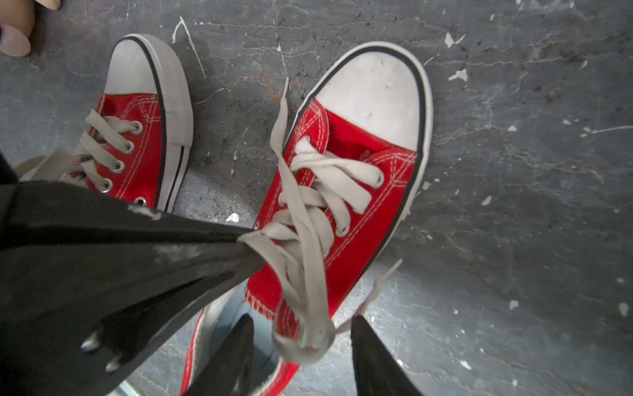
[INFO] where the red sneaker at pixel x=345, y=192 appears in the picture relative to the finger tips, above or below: above
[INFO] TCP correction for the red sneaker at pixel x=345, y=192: 2.1 centimetres right, then 3.6 centimetres up
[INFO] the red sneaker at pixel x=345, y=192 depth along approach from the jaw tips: 4.8 centimetres
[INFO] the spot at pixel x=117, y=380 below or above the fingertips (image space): below
